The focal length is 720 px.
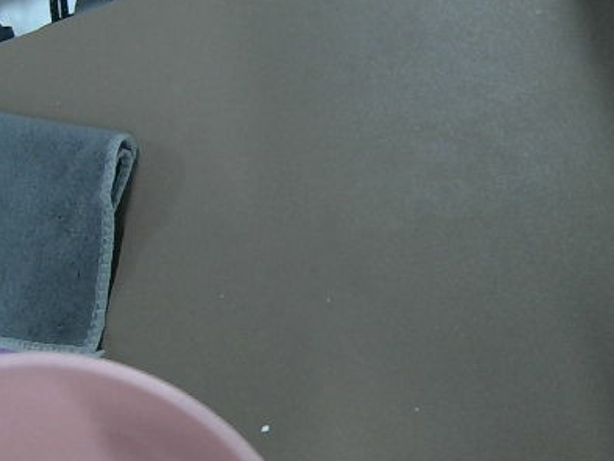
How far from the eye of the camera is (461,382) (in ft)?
0.91

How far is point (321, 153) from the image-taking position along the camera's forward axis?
0.32 metres

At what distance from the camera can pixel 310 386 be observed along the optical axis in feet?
0.96

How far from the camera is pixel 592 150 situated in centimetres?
28.9

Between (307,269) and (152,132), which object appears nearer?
(307,269)

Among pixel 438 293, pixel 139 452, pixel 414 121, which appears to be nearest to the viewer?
pixel 139 452

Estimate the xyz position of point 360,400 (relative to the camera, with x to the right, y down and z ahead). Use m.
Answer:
(0.021, 0.068, 0.286)

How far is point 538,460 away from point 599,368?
4.0 centimetres

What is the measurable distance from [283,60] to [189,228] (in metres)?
0.09

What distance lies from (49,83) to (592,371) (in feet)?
0.95

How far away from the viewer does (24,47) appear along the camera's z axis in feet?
1.25

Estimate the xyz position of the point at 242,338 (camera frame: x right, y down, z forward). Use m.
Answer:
(-0.027, 0.046, 0.307)

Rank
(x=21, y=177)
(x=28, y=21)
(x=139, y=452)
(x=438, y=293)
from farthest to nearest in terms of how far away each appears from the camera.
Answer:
(x=28, y=21), (x=21, y=177), (x=438, y=293), (x=139, y=452)

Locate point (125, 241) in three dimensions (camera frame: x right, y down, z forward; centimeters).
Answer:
(-8.5, 0.5, 33.5)

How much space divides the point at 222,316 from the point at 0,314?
10.8 centimetres

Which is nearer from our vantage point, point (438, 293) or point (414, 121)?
point (438, 293)

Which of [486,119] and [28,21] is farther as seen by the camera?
[28,21]

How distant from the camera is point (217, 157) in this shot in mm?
334

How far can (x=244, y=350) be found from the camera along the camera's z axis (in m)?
0.30

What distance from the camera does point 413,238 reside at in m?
0.30

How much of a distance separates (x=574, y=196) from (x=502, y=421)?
0.299ft

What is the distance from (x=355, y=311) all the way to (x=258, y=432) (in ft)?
0.21

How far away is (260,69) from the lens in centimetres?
34.0
